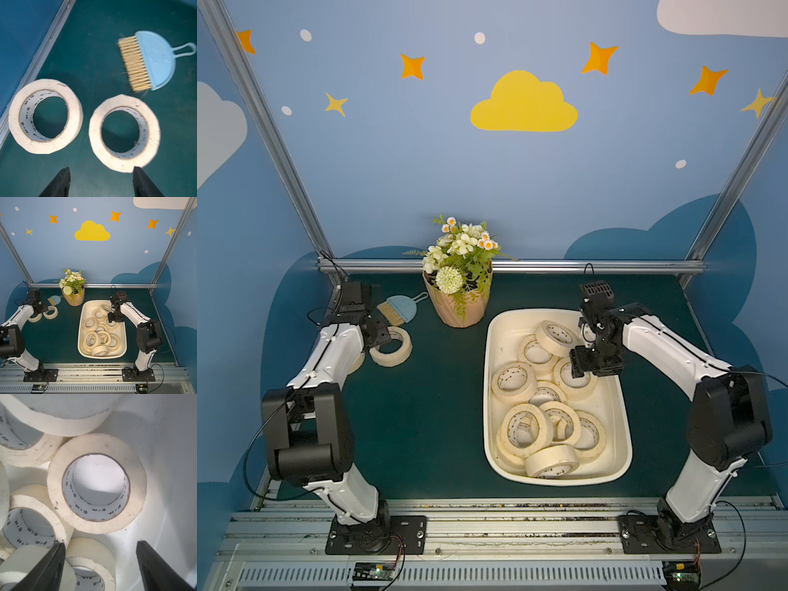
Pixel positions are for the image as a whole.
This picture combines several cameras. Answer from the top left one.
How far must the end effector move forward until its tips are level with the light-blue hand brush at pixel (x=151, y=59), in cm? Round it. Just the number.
18
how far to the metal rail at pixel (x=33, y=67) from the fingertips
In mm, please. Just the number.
248
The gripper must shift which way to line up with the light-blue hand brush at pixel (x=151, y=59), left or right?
right
